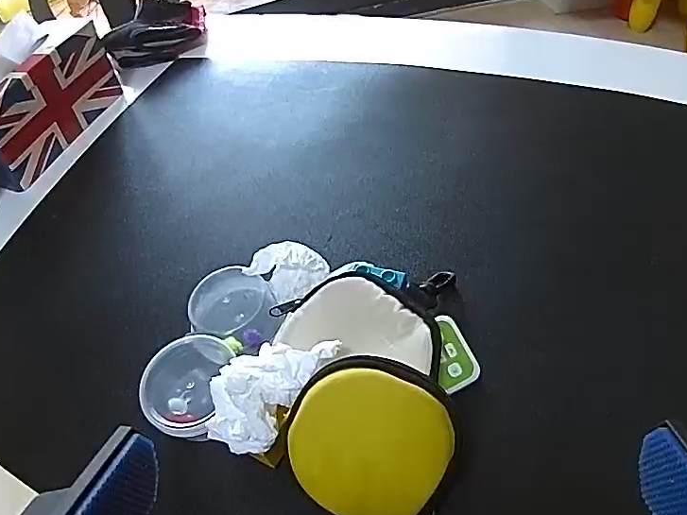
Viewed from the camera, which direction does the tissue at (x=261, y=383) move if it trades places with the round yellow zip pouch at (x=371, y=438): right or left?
right
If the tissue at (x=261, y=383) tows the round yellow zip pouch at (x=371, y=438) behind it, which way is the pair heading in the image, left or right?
left
